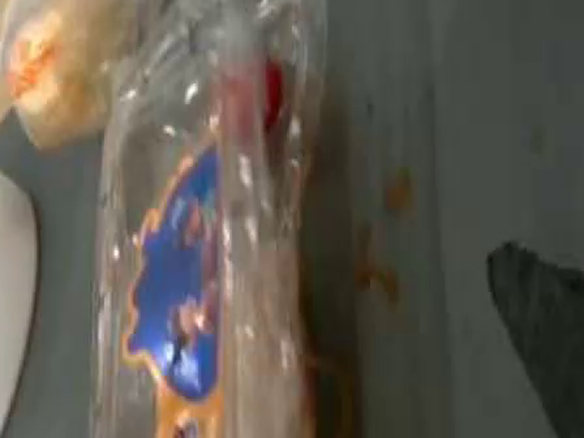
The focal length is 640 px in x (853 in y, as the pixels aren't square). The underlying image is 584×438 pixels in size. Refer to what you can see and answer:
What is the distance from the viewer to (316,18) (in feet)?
0.859

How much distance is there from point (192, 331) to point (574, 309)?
0.120 metres

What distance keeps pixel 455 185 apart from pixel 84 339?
0.220 meters

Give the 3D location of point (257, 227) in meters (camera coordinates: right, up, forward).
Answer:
(-0.011, -0.002, 0.200)

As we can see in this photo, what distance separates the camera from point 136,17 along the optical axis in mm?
337

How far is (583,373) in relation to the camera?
106 millimetres

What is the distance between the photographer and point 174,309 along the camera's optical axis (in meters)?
0.209

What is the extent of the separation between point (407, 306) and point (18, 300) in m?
0.283

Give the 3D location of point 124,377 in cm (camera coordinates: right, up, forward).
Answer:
(-6.0, -4.3, 21.9)

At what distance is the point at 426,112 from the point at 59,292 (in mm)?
253

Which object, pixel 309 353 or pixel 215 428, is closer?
pixel 215 428

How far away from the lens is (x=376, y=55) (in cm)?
23.4

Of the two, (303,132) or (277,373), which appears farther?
(303,132)

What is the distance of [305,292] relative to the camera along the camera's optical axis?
0.227m

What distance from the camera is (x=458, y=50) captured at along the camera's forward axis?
21.0 cm

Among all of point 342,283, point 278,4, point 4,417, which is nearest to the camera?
point 342,283

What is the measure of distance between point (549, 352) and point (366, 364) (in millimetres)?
91

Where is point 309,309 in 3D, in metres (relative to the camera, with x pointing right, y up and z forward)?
(0.005, -0.024, 0.223)

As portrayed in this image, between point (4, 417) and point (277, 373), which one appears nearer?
point (277, 373)

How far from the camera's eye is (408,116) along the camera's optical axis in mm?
216

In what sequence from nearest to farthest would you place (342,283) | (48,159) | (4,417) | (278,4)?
(342,283) < (278,4) < (4,417) < (48,159)

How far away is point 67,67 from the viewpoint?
328mm

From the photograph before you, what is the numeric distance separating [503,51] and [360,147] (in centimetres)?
5.0
